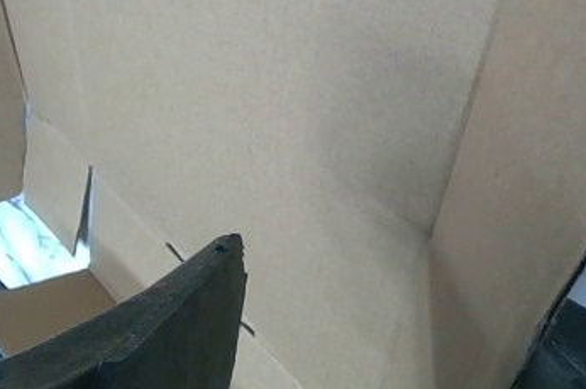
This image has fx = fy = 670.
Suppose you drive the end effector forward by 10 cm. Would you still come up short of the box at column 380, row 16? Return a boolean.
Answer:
False
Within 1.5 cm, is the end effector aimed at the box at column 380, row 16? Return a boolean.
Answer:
False
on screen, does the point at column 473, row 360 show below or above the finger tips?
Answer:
Below
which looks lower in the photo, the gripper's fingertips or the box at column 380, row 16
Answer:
The gripper's fingertips
